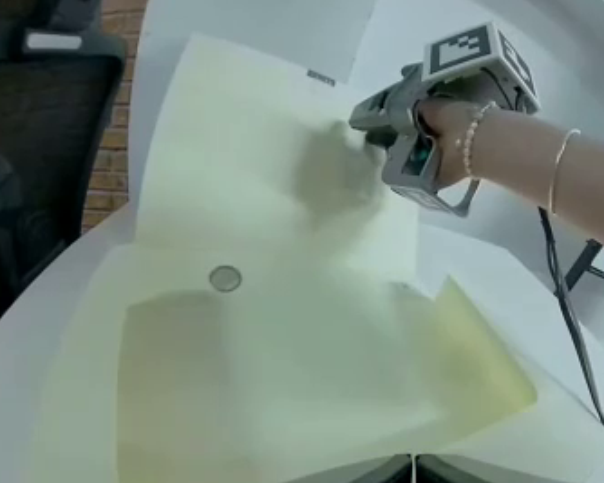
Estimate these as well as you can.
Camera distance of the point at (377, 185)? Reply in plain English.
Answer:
35 cm from the camera.
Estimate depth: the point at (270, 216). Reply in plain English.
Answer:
It's roughly 33 cm from the lens.
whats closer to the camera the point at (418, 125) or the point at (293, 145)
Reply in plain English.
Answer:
Closer: the point at (418, 125)
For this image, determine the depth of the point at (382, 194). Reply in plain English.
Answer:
I'd estimate 35 cm.
